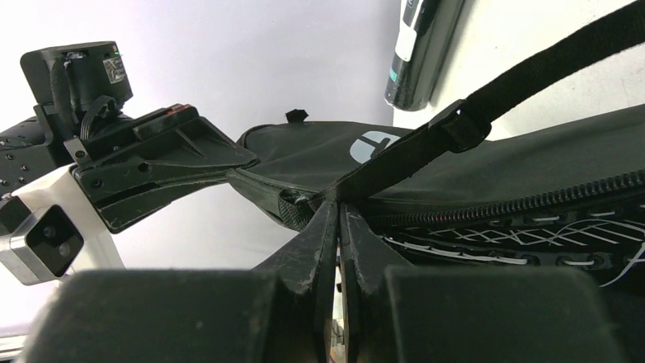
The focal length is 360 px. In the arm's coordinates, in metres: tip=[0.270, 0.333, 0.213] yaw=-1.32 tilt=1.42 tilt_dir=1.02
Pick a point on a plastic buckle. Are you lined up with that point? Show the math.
Plastic buckle: pixel (465, 129)
Going straight down, the gripper lands at: (388, 205)
Offset right in the picture ≈ 0.033 m
Offset up in the picture ≈ 0.032 m
Picture right, in the arm's axes = (cos(yaw), sin(yaw)) = (cos(-1.32), sin(-1.32)) = (0.248, -0.969)
Picture up, in the arm's axes = (-sin(yaw), cos(yaw)) = (0.969, 0.248)
Move = offset right × picture right + offset up × picture up = 0.033 × (0.248, -0.969) + 0.032 × (0.969, 0.248) = (0.039, -0.024) m
New position = tip + move = (0.270, 0.333) + (0.039, -0.024) = (0.309, 0.309) m
Length of the move = √(0.039² + (-0.024)²) = 0.046 m
Lined up (within 0.02 m)? 0.046 ≥ 0.02, so no
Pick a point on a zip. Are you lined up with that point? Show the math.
Zip: pixel (431, 218)
Going straight down, the gripper lands at: (388, 205)
Offset right in the picture ≈ 0.016 m
Offset up in the picture ≈ -0.003 m
Picture right, in the arm's axes = (cos(yaw), sin(yaw)) = (cos(-1.32), sin(-1.32)) = (0.248, -0.969)
Picture up, in the arm's axes = (-sin(yaw), cos(yaw)) = (0.969, 0.248)
Move = offset right × picture right + offset up × picture up = 0.016 × (0.248, -0.969) + (-0.003) × (0.969, 0.248) = (0.001, -0.016) m
New position = tip + move = (0.270, 0.333) + (0.001, -0.016) = (0.271, 0.317) m
Length of the move = √(0.001² + (-0.016)²) = 0.016 m
Lined up (within 0.02 m)? 0.016 < 0.02, so yes
